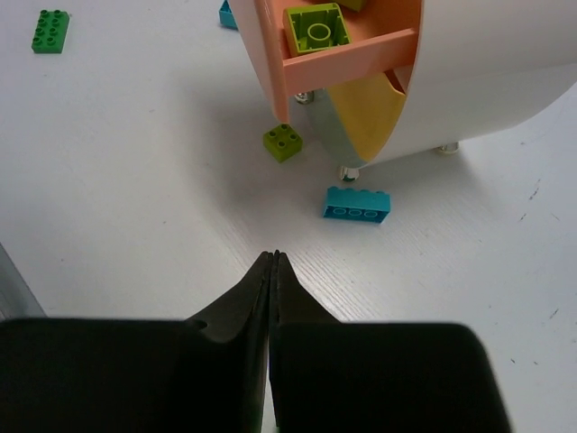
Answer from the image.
[request] Tell me the distance between the camera and the surface at (70, 92).
[reply] 41.7 centimetres
[request] farther from camera: the surface at (130, 65) than the surface at (502, 294)? (Y/N)
[reply] Y
[request] If you measured from the camera, would the surface at (382, 179) or the surface at (430, 376) be closer?
[reply] the surface at (430, 376)
[request] In terms of depth, which comes first from the camera: the surface at (427, 62) or the surface at (288, 221)?
[reply] the surface at (427, 62)
